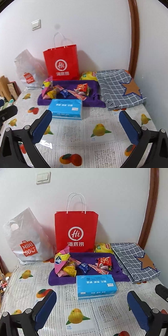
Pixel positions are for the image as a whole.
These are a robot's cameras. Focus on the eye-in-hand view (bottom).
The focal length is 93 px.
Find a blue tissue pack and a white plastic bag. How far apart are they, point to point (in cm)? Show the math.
Blue tissue pack: at (95, 287), depth: about 33.9 cm
White plastic bag: at (25, 239), depth: about 36.2 cm
Difference across the image: about 40.5 cm
Depth difference = 36.2 - 33.9 = 2.3 cm
Total distance = sqrt(difference across the image^2 + depth difference^2) = sqrt(40.5^2 + 2.3^2) = 40.6 cm
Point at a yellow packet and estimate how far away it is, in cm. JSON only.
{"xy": [104, 248], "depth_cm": 61.2}
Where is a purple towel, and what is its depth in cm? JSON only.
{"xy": [61, 280], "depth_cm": 38.3}
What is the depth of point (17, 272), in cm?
40.3
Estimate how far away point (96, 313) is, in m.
0.314
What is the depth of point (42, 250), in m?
0.451
